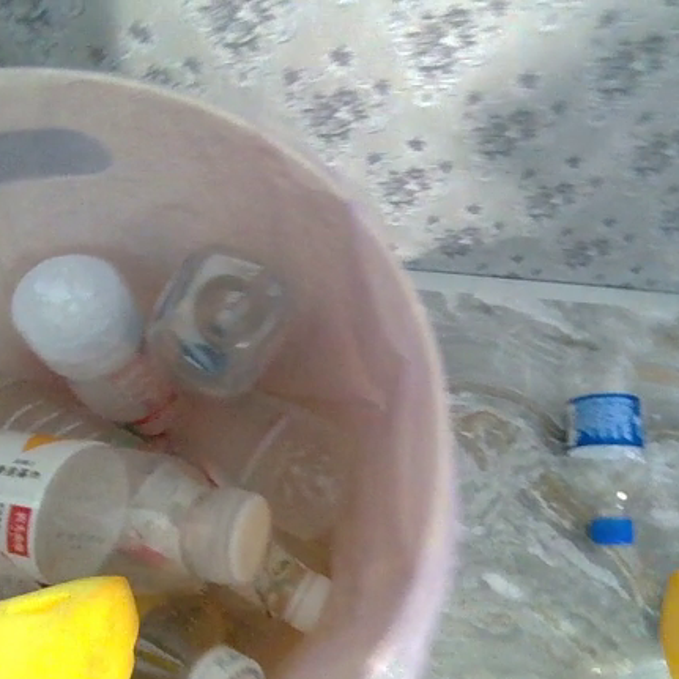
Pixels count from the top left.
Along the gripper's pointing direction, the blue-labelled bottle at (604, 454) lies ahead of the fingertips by 334 millimeters.
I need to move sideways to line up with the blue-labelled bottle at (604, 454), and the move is 161 millimeters to the right.
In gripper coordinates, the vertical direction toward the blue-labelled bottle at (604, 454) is down.
